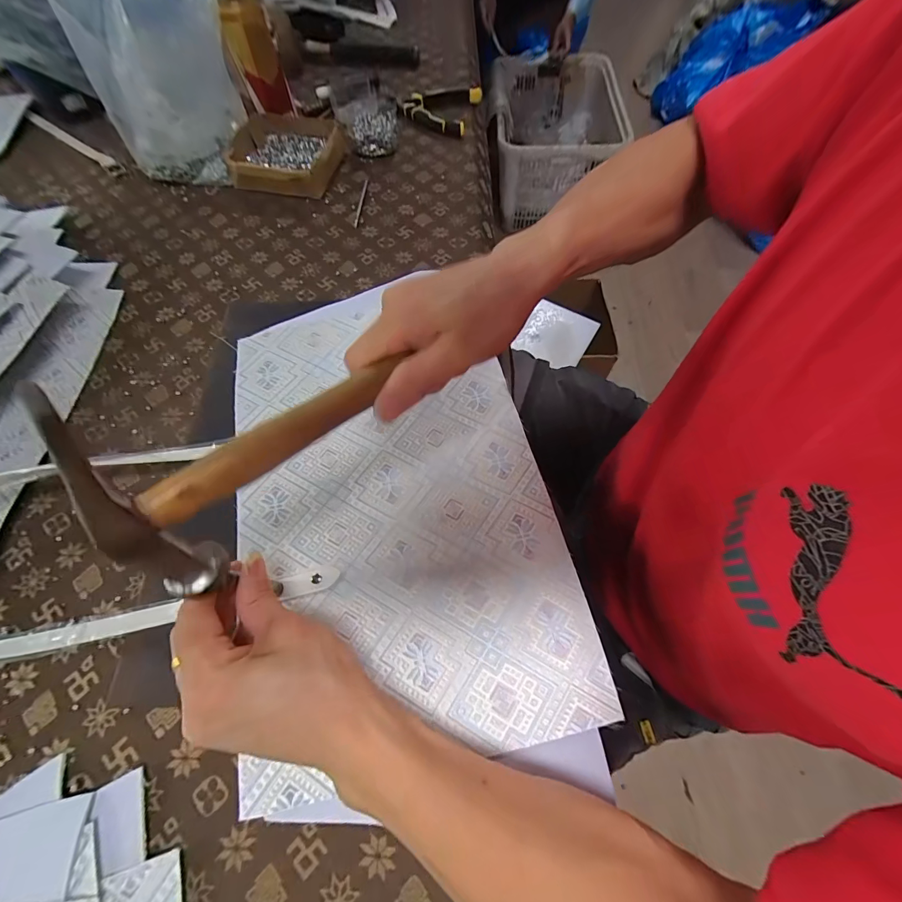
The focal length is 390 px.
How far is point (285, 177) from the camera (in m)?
0.524
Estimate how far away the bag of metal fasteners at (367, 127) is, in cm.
61.7
